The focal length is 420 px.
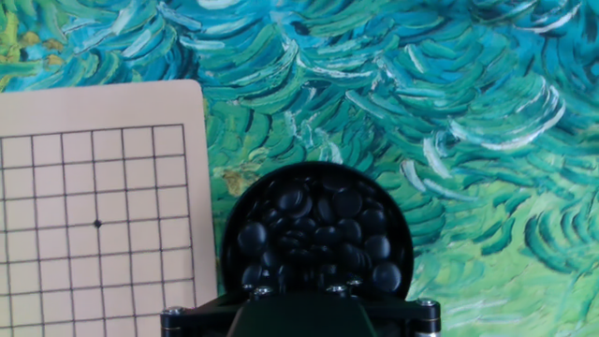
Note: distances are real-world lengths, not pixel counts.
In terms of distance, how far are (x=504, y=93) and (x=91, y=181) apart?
0.33 meters

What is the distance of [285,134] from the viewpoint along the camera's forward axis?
1.087 feet

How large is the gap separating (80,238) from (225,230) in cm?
12.3

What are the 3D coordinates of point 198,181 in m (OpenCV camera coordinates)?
(-0.081, 0.005, 0.327)

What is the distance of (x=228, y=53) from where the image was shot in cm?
33.2

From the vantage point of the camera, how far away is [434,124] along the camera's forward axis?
1.102 feet

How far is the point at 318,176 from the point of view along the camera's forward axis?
0.29 m

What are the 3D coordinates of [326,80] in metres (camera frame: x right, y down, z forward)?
(0.018, -0.074, 0.334)

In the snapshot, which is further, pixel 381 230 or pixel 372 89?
pixel 372 89

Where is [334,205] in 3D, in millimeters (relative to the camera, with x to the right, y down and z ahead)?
(22, 21, 293)

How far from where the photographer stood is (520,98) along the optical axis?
1.106 ft

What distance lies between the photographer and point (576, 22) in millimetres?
342

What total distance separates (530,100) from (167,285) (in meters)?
0.32

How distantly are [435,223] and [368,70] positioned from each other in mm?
131

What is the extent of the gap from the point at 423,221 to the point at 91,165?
26.0 centimetres

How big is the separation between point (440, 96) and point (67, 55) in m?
0.29

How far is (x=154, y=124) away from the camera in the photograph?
32.8 centimetres

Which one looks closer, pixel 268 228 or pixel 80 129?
pixel 268 228

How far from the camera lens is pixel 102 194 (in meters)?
0.32

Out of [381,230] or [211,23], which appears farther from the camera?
[211,23]

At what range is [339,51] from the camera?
1.101ft
